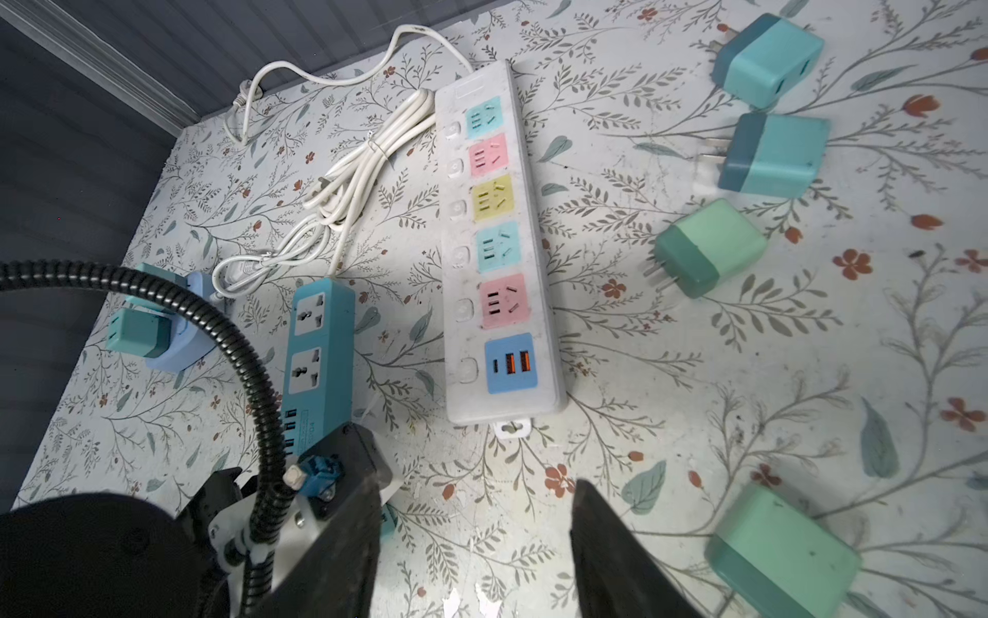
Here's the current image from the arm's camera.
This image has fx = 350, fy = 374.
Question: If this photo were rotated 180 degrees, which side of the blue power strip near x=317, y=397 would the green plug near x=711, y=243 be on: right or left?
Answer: Left.

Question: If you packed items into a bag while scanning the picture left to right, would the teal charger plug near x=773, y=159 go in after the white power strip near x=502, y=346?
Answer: Yes.

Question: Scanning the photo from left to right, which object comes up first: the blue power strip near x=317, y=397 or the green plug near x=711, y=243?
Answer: The blue power strip.

